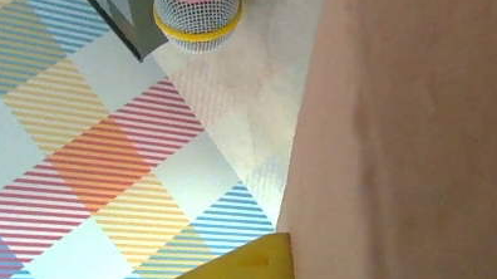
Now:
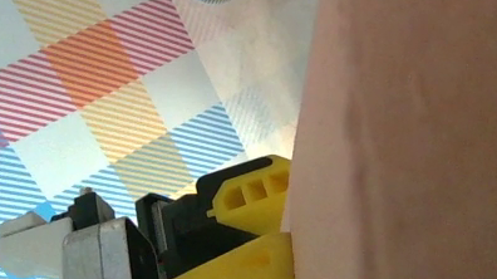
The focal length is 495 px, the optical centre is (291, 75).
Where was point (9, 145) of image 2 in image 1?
[23, 267]
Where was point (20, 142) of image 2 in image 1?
[35, 262]
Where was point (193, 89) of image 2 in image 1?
[210, 173]
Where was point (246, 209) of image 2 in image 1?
hidden
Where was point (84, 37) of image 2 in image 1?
[89, 137]
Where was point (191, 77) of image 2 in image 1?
[205, 160]
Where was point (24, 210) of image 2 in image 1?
out of view
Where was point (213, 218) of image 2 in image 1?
hidden
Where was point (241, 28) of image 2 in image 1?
[243, 84]
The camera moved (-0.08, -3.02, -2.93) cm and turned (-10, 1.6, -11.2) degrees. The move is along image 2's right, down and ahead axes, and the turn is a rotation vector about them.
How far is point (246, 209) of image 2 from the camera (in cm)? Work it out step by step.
Match in image 1: hidden, so can't triangulate
Depth by eye: about 23.2 cm
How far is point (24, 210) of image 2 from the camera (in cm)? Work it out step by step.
Match in image 1: out of view, so can't triangulate
Depth by eye: about 62.1 cm
